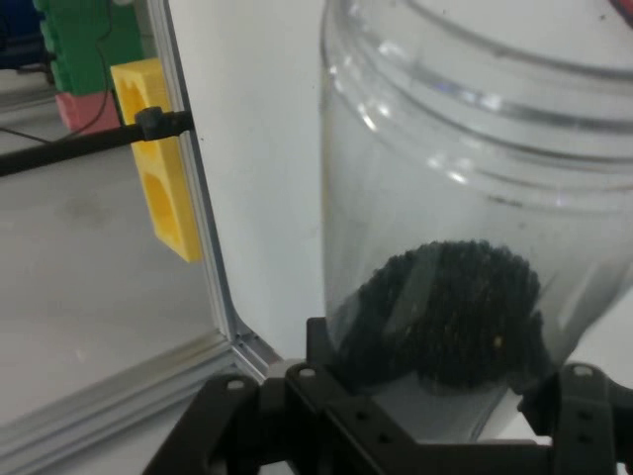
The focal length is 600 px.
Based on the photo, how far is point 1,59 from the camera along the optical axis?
89.62 inches

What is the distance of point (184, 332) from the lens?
107.7cm

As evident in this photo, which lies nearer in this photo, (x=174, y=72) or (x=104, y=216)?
(x=174, y=72)

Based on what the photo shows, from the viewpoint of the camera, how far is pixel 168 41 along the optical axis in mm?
768

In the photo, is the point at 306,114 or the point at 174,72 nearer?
the point at 306,114

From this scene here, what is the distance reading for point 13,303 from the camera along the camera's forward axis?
121.8 centimetres

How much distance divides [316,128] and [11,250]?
1.20 metres

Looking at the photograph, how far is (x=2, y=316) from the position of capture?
1181mm

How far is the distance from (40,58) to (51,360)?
1729 millimetres

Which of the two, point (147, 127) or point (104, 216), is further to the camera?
point (104, 216)

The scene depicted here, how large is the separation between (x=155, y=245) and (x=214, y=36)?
2.948 feet

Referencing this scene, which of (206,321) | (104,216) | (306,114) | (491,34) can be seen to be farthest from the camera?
(104,216)

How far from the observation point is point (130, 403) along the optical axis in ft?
2.90

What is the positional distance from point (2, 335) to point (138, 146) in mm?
484

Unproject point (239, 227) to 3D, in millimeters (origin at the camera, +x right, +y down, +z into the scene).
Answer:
(-86, -12, 668)

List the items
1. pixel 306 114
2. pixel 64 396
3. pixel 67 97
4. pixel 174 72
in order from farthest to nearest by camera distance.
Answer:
pixel 67 97
pixel 64 396
pixel 174 72
pixel 306 114

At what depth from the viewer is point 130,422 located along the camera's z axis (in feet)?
2.89

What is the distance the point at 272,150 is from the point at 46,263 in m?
0.99

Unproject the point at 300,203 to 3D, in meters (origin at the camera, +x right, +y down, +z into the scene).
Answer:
(-0.015, -0.030, 0.532)

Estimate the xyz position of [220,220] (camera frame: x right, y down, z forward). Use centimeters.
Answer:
(-11.5, -2.1, 71.1)

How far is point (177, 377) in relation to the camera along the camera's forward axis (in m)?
0.92

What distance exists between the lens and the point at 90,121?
2.06 metres

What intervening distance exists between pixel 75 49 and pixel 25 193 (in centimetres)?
54.4
